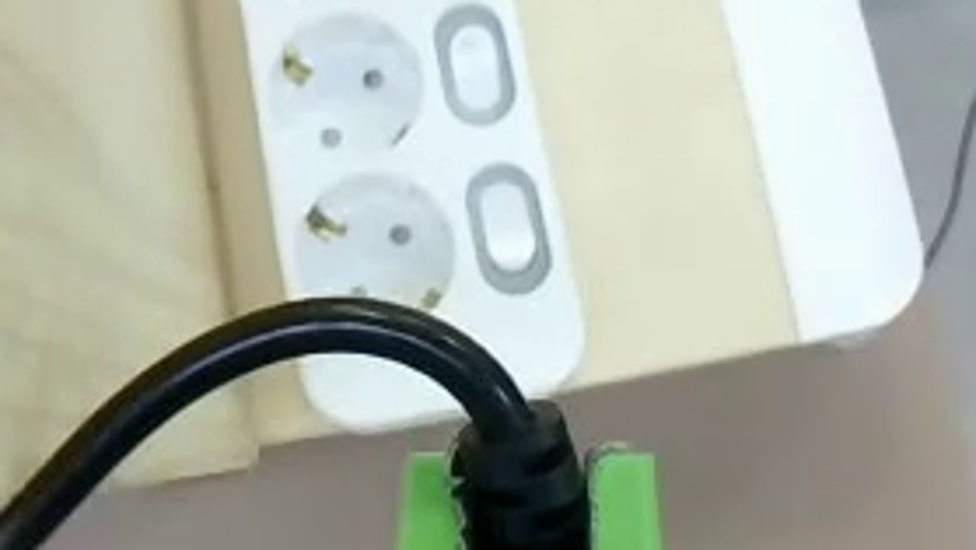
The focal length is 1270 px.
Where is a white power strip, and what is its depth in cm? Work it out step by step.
Location: (414, 194)
Endpoints: (255, 114), (525, 57)
Span in the image = sqrt((525 - 255)^2 + (114 - 57)^2) = 276 px
True span ≈ 6.8 cm
Depth = focal length * true span / span in the image = 1270 * 6.8 / 276 = 31.3 cm
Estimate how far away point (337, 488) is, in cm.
37.3
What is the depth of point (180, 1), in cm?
32.9
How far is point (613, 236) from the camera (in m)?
0.336
